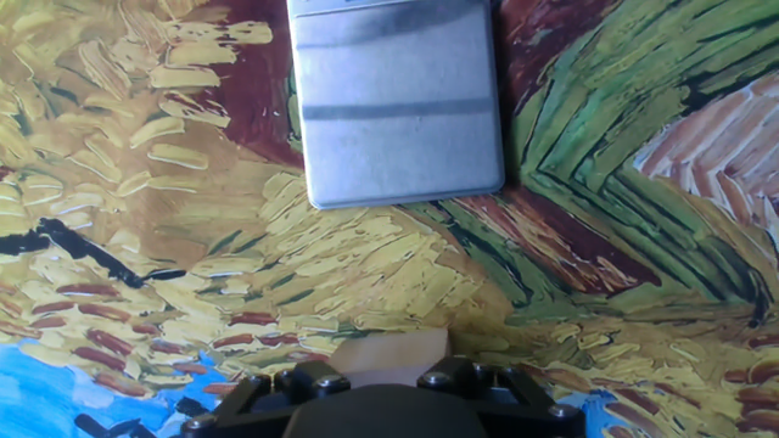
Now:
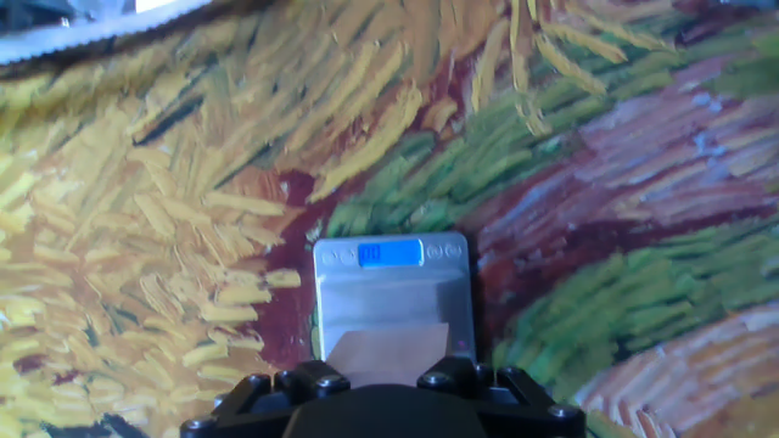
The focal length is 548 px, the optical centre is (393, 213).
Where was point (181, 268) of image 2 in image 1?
[127, 30]
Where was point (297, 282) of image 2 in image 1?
[268, 37]
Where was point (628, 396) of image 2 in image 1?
[706, 155]
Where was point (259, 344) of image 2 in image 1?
[224, 120]
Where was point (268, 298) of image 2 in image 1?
[232, 58]
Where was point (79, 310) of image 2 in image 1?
[8, 92]
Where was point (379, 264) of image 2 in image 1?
out of view
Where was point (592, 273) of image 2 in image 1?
out of view
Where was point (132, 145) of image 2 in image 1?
out of view
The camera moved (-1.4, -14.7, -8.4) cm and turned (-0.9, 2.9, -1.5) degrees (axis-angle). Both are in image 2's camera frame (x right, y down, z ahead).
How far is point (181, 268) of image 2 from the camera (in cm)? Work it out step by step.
Same point in image 1: (127, 30)
Lens distortion: small
Corrected for the turn = (127, 30) rotated by (0.9, -2.9, 1.5) degrees = (95, 8)
Shift in y = 8 − 268 = -260 px
Pixels from centre = 8 − 213 = -205 px
Depth = (focal length × move down − pixels from centre × move ahead) ÷ shift = (548 × (-14.7) − (-205) × (-8.4)) ÷ (-260) = (-8055.6 − 1722) ÷ (-260) = -9777.6 ÷ (-260) = 37.6 cm
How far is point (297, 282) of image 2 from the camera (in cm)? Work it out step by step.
Same point in image 1: (268, 37)
Lens distortion: small
Corrected for the turn = (268, 37) rotated by (0.9, -2.9, 1.5) degrees = (243, 21)
Shift in y = 21 − 282 = -261 px
Pixels from centre = 21 − 213 = -192 px
Depth = (focal length × move down − pixels from centre × move ahead) ÷ shift = (548 × (-14.7) − (-192) × (-8.4)) ÷ (-261) = (-8055.6 − 1612.8) ÷ (-261) = -9668.4 ÷ (-261) = 37.0 cm
